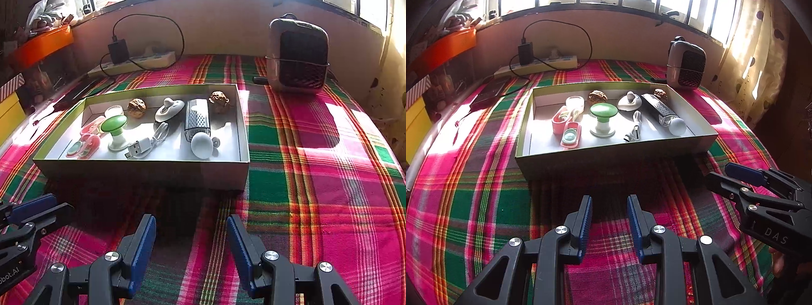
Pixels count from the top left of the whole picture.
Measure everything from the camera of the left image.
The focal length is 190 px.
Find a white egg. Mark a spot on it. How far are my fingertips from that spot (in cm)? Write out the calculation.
Where the fingertips would meet: at (191, 224), depth ≈ 12.9 cm
White egg: at (202, 146), depth ≈ 18.0 cm
Ahead = object depth - fingertip depth = 18.0 - 12.9 = 5.1 cm
Right of the fingertips ≈ 1.1 cm
Down from the fingertips ≈ -6.1 cm
Distance = √(ahead² + right² + down²) = √(5.1² + 1.1² + (-6.1)²) = 8.0 cm
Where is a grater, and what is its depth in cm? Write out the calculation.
Position in the image: (197, 116)
Edge pixels: (185, 121), (208, 118)
Apparent size = √((208 - 185)² + (121 - 118)²) = 23 px
True size ≈ 2.6 cm
Distance = focal length · true size / apparent size = 190 · 2.6 / 23 = 21.5 cm
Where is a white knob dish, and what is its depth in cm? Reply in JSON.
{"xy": [170, 107], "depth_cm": 22.6}
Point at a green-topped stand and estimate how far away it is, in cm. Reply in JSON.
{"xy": [114, 127], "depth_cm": 19.7}
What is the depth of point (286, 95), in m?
0.278
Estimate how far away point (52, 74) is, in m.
0.445
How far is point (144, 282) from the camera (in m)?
0.119
